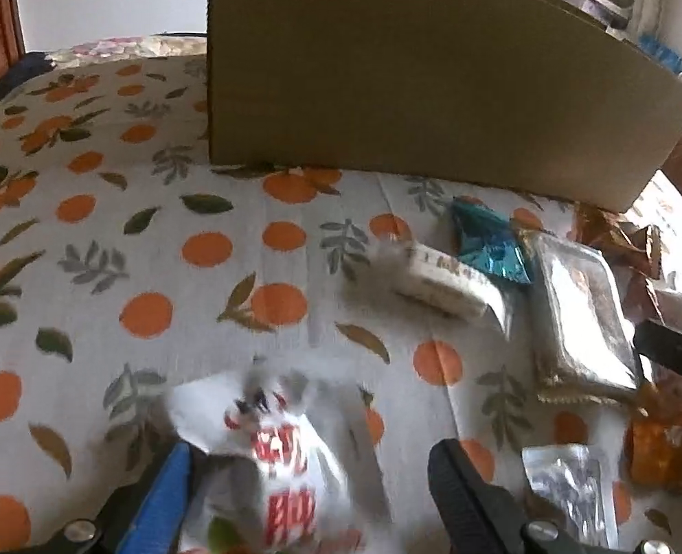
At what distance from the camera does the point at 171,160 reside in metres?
0.21

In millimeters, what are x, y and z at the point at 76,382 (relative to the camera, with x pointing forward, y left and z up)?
(122, 91, -34)

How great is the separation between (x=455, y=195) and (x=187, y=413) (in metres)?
0.19

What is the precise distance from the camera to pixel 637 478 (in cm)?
13.8

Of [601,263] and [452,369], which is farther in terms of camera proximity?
[601,263]

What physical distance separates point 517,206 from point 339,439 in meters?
0.19

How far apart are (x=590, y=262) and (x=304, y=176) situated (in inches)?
6.11

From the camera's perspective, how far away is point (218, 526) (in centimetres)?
9.3

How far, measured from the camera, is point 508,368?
0.533ft

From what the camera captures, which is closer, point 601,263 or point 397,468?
point 397,468

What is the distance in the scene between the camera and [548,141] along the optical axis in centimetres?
22.0

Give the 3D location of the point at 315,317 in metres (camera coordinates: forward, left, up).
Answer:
(0.160, 0.010, -0.015)

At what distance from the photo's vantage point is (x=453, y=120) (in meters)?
0.21

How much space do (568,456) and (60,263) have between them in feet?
0.72

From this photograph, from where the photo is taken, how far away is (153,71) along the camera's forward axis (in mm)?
286

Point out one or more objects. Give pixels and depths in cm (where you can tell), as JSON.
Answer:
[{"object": "clear dark pack", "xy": [585, 314]}, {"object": "orange pack", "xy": [674, 445]}, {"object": "silver sachet", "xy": [575, 493], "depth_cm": 11.9}]

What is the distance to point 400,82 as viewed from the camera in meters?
0.18

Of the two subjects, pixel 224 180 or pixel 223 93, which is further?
pixel 224 180
